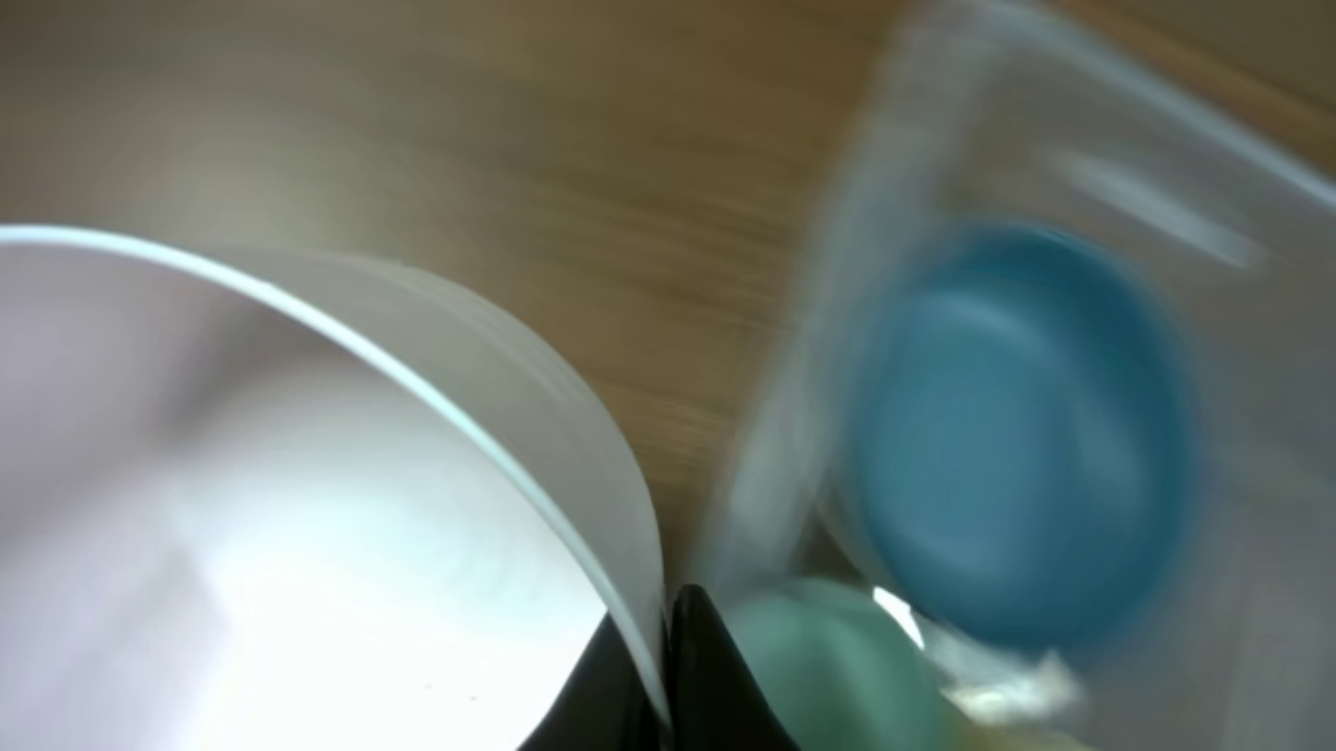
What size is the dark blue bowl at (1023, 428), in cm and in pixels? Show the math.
Physical size ≈ 22.8 cm
Edge pixels: (1012, 647), (1033, 226)
Size in pixels = sqrt((1033 - 1012)^2 + (647 - 226)^2) = 422 px
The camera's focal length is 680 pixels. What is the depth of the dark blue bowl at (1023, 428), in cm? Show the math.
Depth = focal length * physical size / size in pixels = 680 * 22.8 / 422 = 36.7 cm
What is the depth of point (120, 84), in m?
0.297
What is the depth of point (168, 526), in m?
0.116
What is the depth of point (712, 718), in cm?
5.9
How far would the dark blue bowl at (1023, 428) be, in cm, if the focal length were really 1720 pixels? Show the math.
Depth = focal length * physical size / size in pixels = 1720 * 22.8 / 422 = 92.9 cm
